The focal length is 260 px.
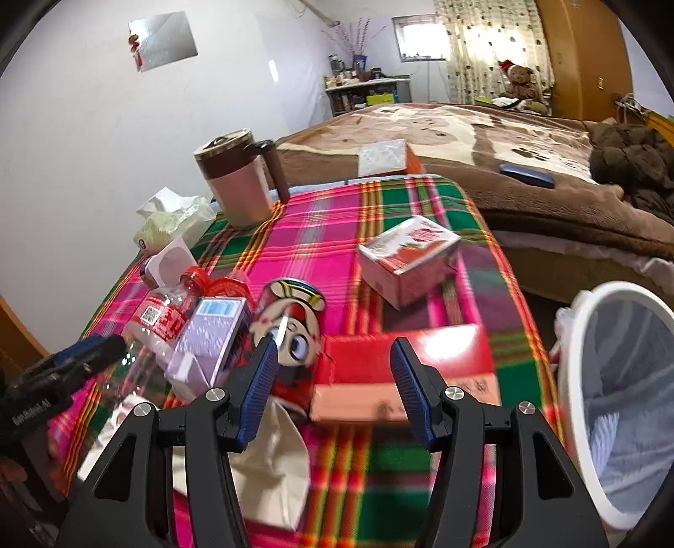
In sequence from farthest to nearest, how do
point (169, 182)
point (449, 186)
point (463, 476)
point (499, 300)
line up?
1. point (169, 182)
2. point (449, 186)
3. point (499, 300)
4. point (463, 476)

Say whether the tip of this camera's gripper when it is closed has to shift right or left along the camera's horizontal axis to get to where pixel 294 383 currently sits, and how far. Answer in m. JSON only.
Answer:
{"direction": "left", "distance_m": 0.021}

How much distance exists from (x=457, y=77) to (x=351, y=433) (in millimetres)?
2640

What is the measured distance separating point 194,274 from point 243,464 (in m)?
0.177

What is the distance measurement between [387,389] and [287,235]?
228mm

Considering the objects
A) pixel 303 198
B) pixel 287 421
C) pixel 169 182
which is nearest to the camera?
pixel 287 421

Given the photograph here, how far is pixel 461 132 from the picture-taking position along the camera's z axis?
2.505 feet

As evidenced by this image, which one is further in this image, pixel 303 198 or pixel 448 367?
pixel 303 198

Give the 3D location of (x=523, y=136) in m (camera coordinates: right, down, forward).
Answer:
(0.777, -0.581, 0.709)

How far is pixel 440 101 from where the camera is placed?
187.0cm

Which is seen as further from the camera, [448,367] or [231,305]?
[231,305]

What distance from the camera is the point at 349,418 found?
128mm

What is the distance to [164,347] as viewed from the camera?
0.523 feet

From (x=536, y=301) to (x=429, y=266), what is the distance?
1.605ft

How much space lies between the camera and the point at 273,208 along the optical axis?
383 millimetres

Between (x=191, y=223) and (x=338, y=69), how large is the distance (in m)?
2.552

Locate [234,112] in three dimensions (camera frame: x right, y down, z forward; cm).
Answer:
(-59.7, -103.9, 128.8)

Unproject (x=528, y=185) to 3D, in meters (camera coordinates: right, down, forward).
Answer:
(0.403, -0.193, 0.391)

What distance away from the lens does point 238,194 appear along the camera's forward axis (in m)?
0.321

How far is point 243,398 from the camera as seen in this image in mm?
72

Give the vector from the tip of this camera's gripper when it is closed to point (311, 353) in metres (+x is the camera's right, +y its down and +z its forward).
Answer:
(-0.013, 0.006, 0.019)

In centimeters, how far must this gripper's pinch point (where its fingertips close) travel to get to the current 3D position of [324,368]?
3.0

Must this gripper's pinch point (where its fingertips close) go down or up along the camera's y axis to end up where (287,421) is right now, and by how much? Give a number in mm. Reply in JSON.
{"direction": "down", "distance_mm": 35}

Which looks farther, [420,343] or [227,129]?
[227,129]

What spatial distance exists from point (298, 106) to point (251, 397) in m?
2.203

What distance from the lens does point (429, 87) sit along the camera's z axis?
183.1cm

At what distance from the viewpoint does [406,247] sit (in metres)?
0.192
